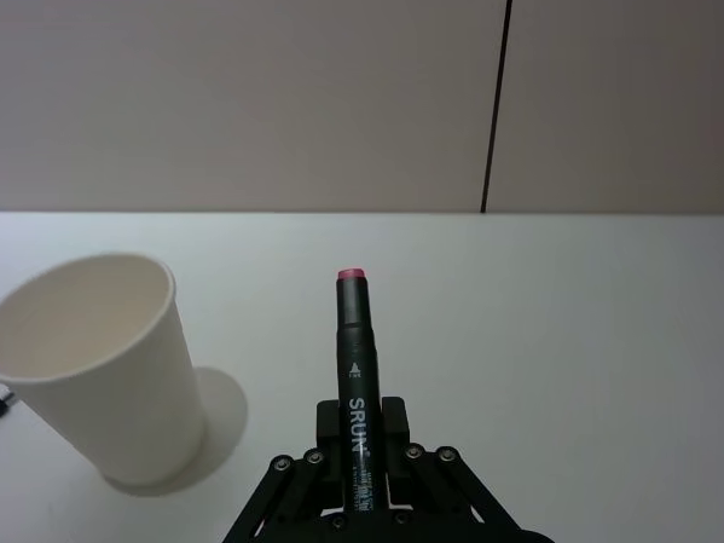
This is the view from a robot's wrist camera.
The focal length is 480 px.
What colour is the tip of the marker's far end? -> It is pinkish red.
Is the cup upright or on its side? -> The cup is standing upright.
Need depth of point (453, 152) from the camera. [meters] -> ~0.458 metres.
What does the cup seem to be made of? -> Paper, by the look of it
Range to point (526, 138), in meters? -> ~0.444 metres.
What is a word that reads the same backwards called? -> It is called a palindrome.
